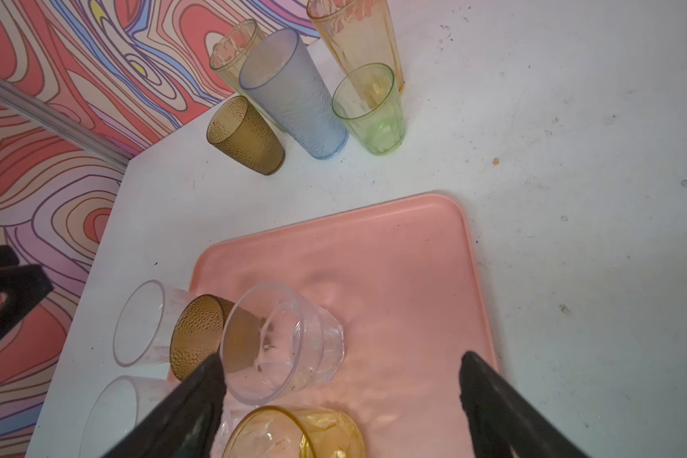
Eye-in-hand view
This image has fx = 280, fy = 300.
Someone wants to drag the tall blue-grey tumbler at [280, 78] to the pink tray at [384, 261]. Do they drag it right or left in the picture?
right
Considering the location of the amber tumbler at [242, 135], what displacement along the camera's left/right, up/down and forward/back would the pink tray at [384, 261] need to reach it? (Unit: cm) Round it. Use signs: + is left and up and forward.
(17, 14, 7)
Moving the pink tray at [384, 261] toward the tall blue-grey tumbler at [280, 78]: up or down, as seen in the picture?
up
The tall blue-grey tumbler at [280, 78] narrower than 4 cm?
Nope.
